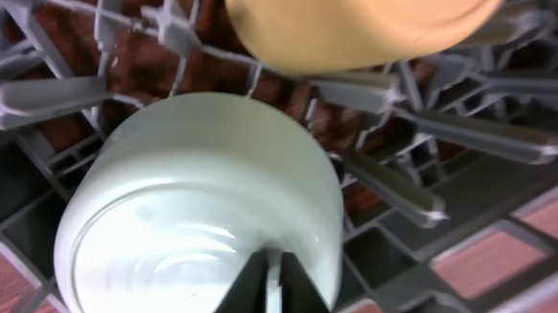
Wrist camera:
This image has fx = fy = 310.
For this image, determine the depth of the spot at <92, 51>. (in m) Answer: The depth is 0.158 m.
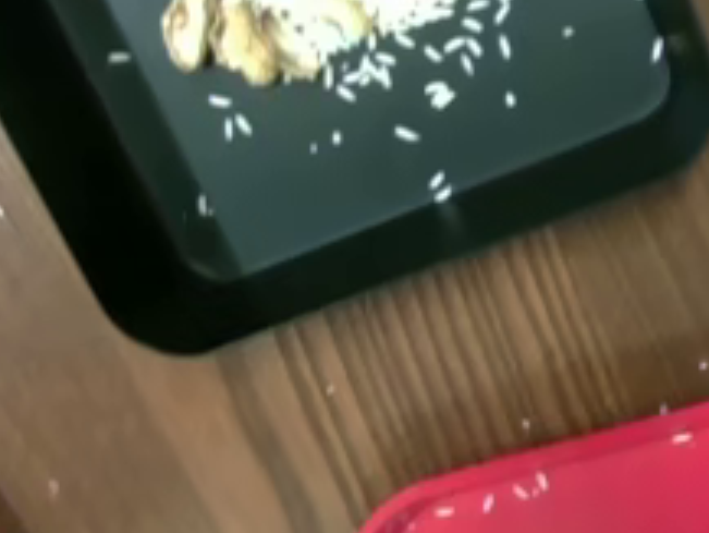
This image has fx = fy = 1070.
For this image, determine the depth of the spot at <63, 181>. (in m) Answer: The depth is 0.329 m.
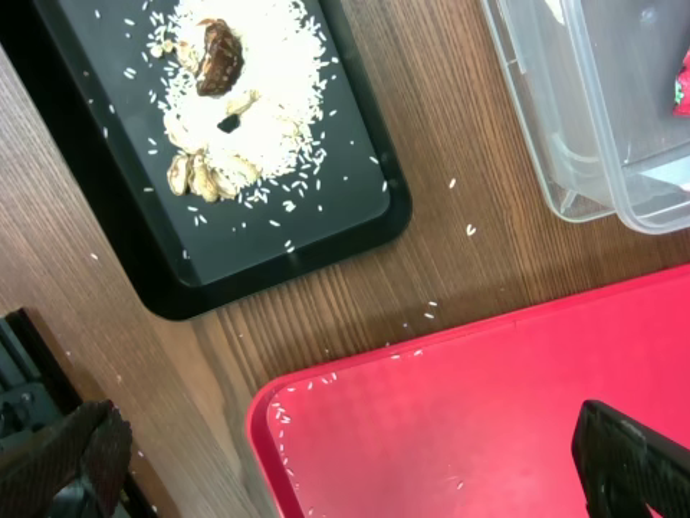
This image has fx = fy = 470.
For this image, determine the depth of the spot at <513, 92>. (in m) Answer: The depth is 0.304 m.
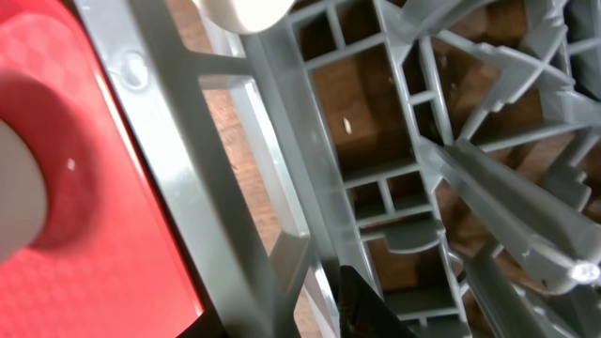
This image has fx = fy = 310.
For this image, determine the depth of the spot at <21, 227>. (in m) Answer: The depth is 0.173 m.
